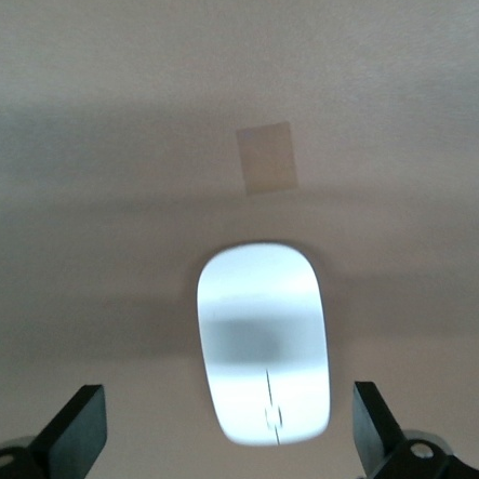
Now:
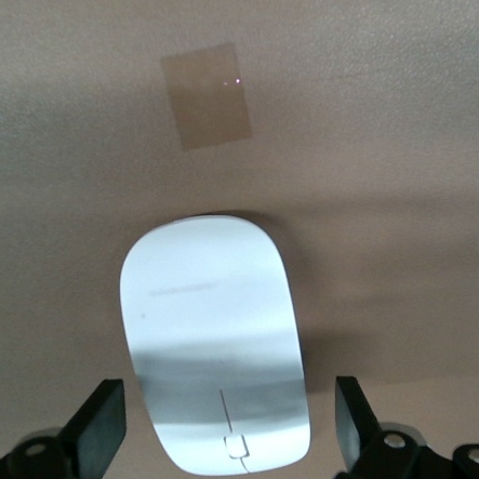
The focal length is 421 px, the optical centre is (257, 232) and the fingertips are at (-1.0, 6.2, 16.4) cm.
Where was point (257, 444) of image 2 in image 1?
[290, 416]
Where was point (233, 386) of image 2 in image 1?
[276, 369]
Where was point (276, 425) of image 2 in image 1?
[305, 399]
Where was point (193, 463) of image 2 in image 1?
[237, 431]
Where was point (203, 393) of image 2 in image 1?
[254, 373]
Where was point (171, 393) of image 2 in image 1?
[227, 368]
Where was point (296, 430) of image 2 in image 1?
[321, 407]
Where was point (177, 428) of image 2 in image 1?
[233, 401]
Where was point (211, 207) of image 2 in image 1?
[264, 236]
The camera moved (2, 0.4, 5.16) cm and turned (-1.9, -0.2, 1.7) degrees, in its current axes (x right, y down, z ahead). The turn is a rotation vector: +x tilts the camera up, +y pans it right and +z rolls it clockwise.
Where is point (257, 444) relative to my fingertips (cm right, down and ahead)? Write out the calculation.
In image 1: (290, 416)
Lens distortion: small
With the camera's turn undone = (290, 416) rotated by (1.9, 0.2, -1.7) degrees = (296, 399)
Parallax in y = 399 − 444 = -45 px
Pixels from centre = 399 − 232 = 167 px
Depth = (focal length × move down − pixels from centre × move ahead) ÷ parallax = (421 × 0.4 − 167 × 5.16) ÷ (-45) = (168.4 − 861.72) ÷ (-45) = -693.32 ÷ (-45) = 15.4 cm
Right of the camera = (x − centre x) × depth ÷ focal length = (257 − 257) × 15.4 ÷ 421 = 0.0 cm
Down from the camera = (y − centre y) × depth ÷ focal length = (444 − 232) × 15.4 ÷ 421 = 7.8 cm
Offset = (right, down, depth) − fingertips = (0.0, 7.8, 15.4) − (-1.0, 6.2, 16.4) = (1.0, 1.6, -1.0) cm
Is that point where the fingertips would close? maybe
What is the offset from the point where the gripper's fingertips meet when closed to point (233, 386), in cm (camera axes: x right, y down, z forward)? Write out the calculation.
In image 1: (276, 369)
Lens distortion: small
With the camera's turn undone = (276, 369) rotated by (1.9, 0.2, -1.7) degrees = (281, 353)
Parallax in x = 281 − 233 = 48 px
Pixels from centre = 281 − 257 = 24 px
Depth = (focal length × move right − pixels from centre × move ahead) ÷ parallax = (421 × 2 − 24 × 5.16) ÷ 48 = (842 − 123.84) ÷ 48 = 718.16 ÷ 48 = 15.0 cm
Right of the camera = (x − centre x) × depth ÷ focal length = (233 − 257) × 15.0 ÷ 421 = -0.9 cm
Down from the camera = (y − centre y) × depth ÷ focal length = (386 − 232) × 15.0 ÷ 421 = 5.5 cm
Offset = (right, down, depth) − fingertips = (-0.9, 5.5, 15.0) − (-1.0, 6.2, 16.4) = (0.1, -0.7, -1.4) cm
Is that point where the fingertips would close? yes
